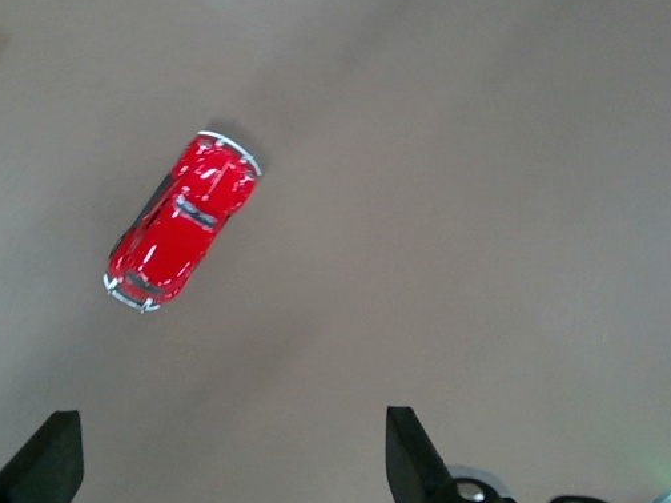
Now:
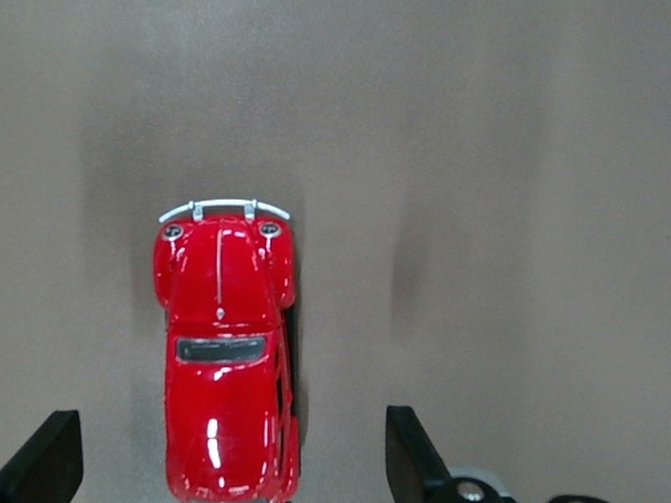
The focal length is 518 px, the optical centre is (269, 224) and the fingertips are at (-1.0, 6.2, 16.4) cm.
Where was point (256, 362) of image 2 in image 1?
[206, 229]
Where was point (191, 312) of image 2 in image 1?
[191, 188]
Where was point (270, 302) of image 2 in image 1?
[228, 207]
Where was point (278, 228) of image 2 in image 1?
[252, 177]
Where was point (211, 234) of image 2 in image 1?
[221, 159]
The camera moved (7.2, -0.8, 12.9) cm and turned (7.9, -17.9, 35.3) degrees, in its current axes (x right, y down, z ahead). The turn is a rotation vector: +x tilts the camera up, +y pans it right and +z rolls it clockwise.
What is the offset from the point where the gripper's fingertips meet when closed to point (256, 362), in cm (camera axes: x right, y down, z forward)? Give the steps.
Same point in image 1: (206, 229)
Lens distortion: small
With the camera's turn undone = (206, 229) rotated by (-7.9, 17.9, -35.3) degrees = (397, 285)
Disparity in x = 397 − 256 = 141 px
Pixels from centre = 397 − 269 = 128 px
Depth = (focal length × move right − pixels from centre × move ahead) / disparity = (518 × 7.2 − 128 × 12.9) / 141 = (3729.6 − 1651.2) / 141 = 2078.4 / 141 = 14.7 cm
Right of the camera = (x − centre x) × depth / focal length = (256 − 269) × 14.7 / 518 = -0.4 cm
Down from the camera = (y − centre y) × depth / focal length = (362 − 224) × 14.7 / 518 = 3.9 cm
Offset = (right, down, depth) − fingertips = (-0.4, 3.9, 14.7) − (-1.0, 6.2, 16.4) = (0.6, -2.3, -1.7) cm
Between the fingers? no
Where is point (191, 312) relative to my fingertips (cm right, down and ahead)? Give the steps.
Same point in image 1: (191, 188)
Lens distortion: small
With the camera's turn undone = (191, 188) rotated by (-7.9, 17.9, -35.3) degrees = (359, 259)
Disparity in x = 359 − 191 = 168 px
Pixels from centre = 359 − 269 = 90 px
Depth = (focal length × move right − pixels from centre × move ahead) / disparity = (518 × 7.2 − 90 × 12.9) / 168 = (3729.6 − 1161) / 168 = 2568.6 / 168 = 15.3 cm
Right of the camera = (x − centre x) × depth / focal length = (191 − 269) × 15.3 / 518 = -2.3 cm
Down from the camera = (y − centre y) × depth / focal length = (312 − 224) × 15.3 / 518 = 2.6 cm
Offset = (right, down, depth) − fingertips = (-2.3, 2.6, 15.3) − (-1.0, 6.2, 16.4) = (-1.3, -3.6, -1.1) cm
Between the fingers? no
